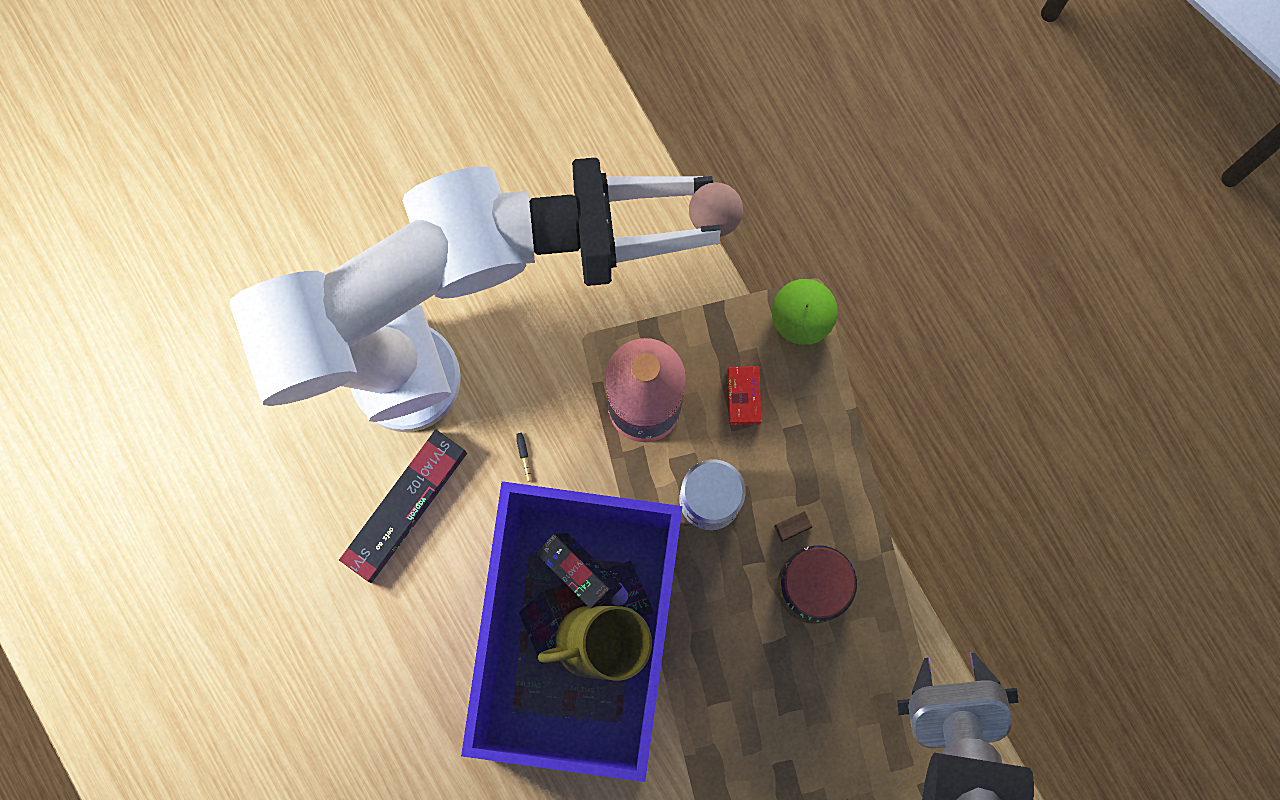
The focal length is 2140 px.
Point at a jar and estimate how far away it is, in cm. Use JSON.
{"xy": [817, 584], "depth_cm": 245.1}
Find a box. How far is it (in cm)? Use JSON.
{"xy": [403, 506], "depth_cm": 252.2}
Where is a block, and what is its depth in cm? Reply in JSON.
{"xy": [793, 526], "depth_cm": 253.0}
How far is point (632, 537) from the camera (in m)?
2.552
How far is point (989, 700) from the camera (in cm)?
228.8
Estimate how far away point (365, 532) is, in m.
2.517
